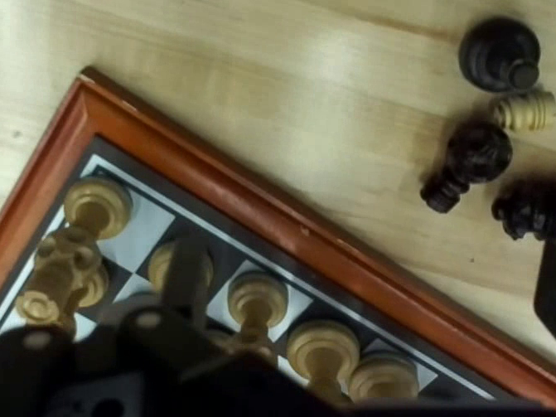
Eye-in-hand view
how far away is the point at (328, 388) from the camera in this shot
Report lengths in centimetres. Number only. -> 29.0
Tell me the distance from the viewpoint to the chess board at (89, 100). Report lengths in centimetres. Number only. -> 26.3
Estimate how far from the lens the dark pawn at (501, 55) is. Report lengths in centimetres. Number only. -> 24.6
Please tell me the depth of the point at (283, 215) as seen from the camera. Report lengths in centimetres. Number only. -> 28.7
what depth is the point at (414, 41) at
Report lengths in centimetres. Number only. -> 26.1
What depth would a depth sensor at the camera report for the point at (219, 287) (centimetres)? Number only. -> 30.1
